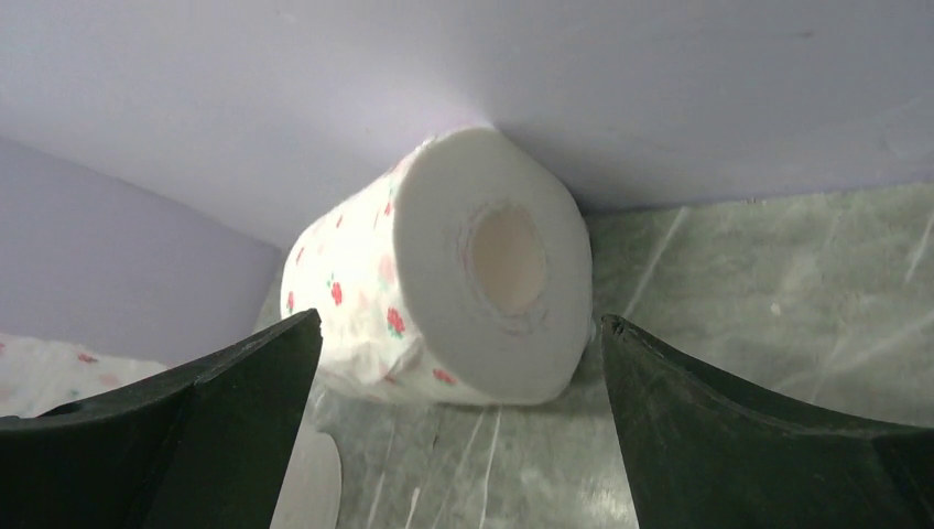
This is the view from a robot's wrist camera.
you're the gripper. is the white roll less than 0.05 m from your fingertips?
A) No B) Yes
B

